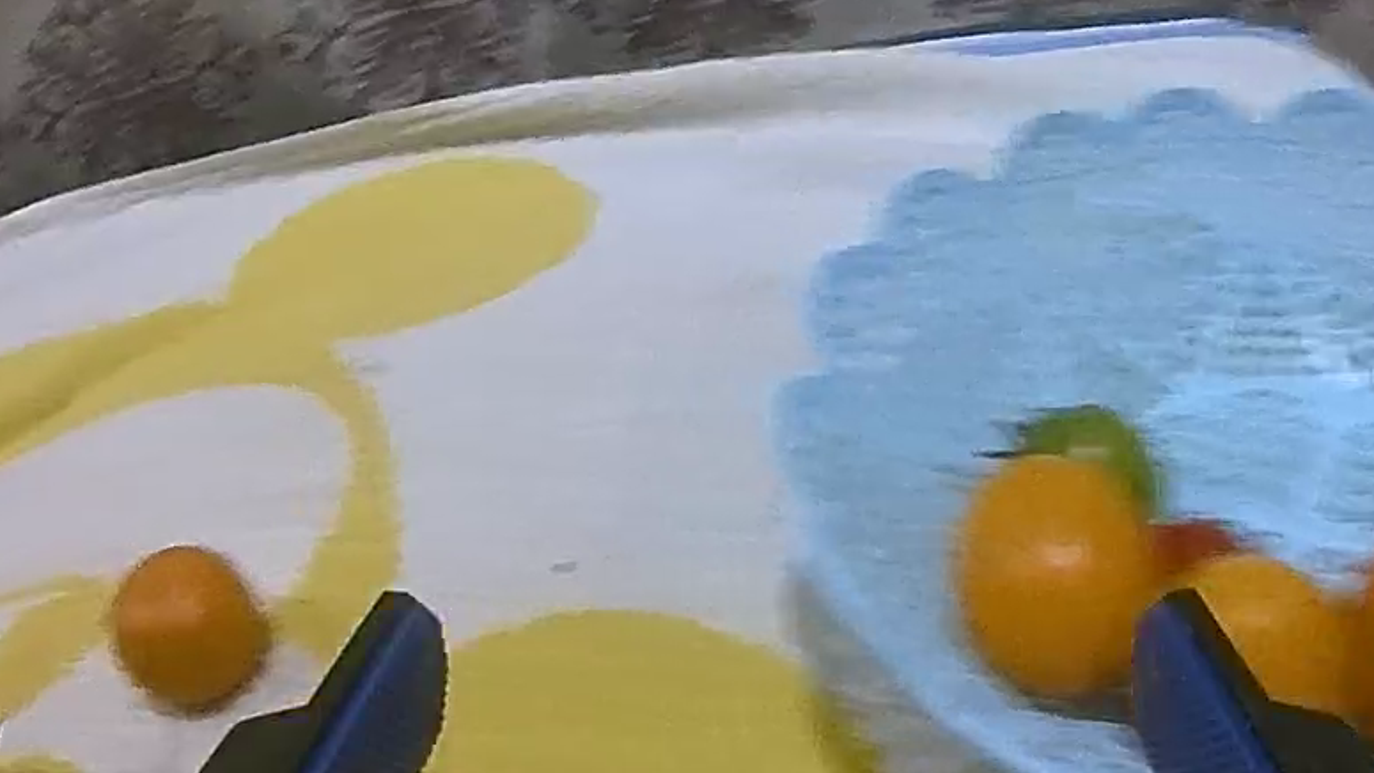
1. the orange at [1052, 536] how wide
About 34 mm across.
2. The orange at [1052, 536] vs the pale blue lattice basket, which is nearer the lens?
That's the orange.
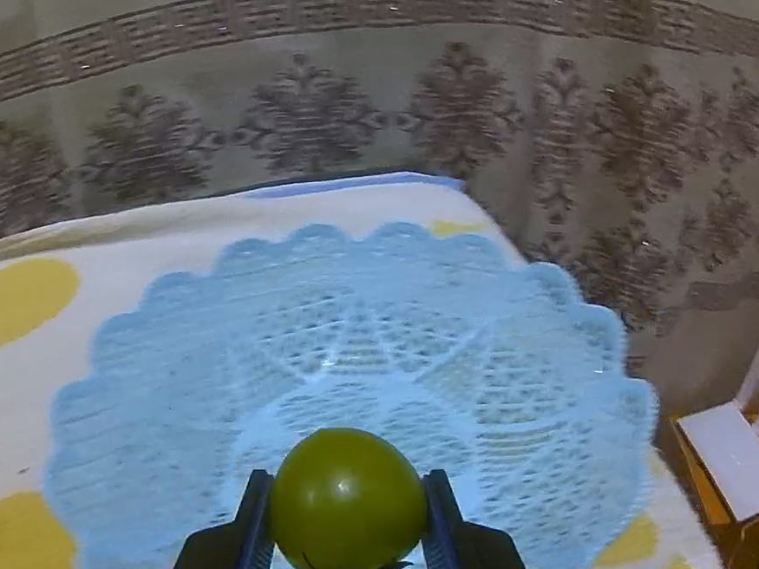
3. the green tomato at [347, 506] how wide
About 33 mm across.
